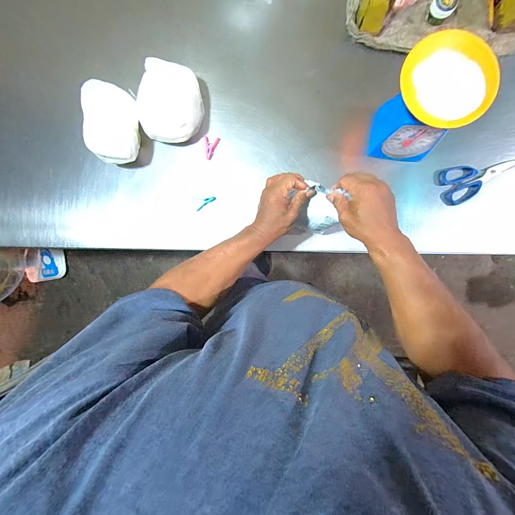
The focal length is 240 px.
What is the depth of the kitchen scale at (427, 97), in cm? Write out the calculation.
Edge pixels: (473, 33), (402, 162)
Actual size ~ 29.2 cm
Apparent size = sqrt((473 - 402)**2 + (162 - 33)**2) = 147 px
Distance from the camera = focal length * actual size / apparent size = 240 * 29.2 / 147 = 47.7 cm
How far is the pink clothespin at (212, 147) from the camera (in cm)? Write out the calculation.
Edge pixels: (207, 137), (207, 160)
Actual size ~ 5.5 cm
Apparent size = 160 - 137 = 23 px
Distance from the camera = focal length * actual size / apparent size = 240 * 5.5 / 23 = 57.4 cm
